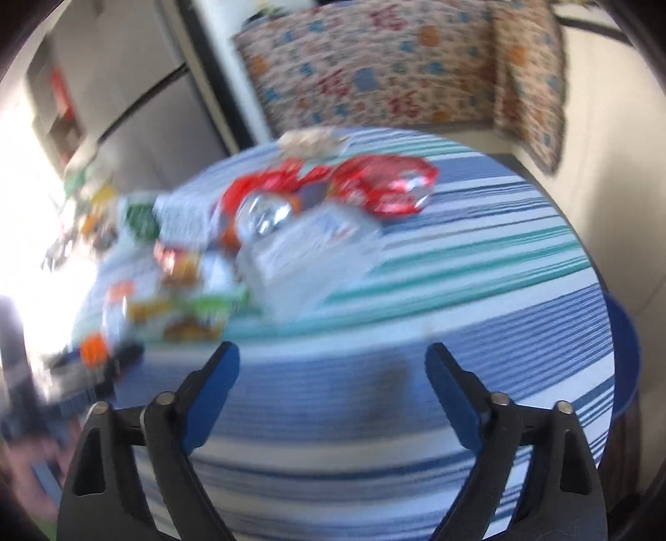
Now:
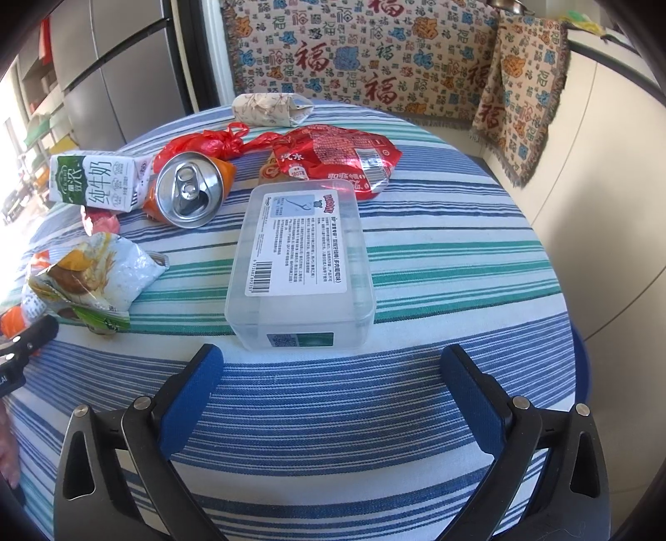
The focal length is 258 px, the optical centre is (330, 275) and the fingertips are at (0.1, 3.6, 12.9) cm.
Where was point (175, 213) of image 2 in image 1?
[253, 243]
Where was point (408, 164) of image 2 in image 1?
[445, 177]
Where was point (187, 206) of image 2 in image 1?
[262, 236]
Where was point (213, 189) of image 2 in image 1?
[284, 221]
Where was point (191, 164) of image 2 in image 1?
[265, 202]
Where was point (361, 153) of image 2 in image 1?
[405, 175]
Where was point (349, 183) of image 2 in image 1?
[398, 203]
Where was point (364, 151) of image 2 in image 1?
[407, 173]
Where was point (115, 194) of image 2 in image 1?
[191, 233]
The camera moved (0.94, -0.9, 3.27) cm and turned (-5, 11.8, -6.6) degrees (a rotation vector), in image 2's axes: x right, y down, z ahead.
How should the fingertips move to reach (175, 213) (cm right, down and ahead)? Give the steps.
Match in image 1: (253, 243)
Lens distortion: too large to triangulate
Estimated depth ~ 14.7 cm
Right of the camera ~ -10.4 cm
Down from the camera ~ -4.1 cm
Offset = (right, down, depth) - fingertips = (-10.4, -4.1, 14.7) - (0.1, 3.6, 12.9) = (-10.5, -7.7, 1.8) cm
Between the fingers? no
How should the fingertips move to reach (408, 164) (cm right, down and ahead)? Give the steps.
Match in image 1: (445, 177)
Lens distortion: too large to triangulate
Estimated depth ~ 21.2 cm
Right of the camera ~ 7.1 cm
Down from the camera ~ -10.1 cm
Offset = (right, down, depth) - fingertips = (7.1, -10.1, 21.2) - (0.1, 3.6, 12.9) = (7.0, -13.7, 8.3) cm
Between the fingers? no
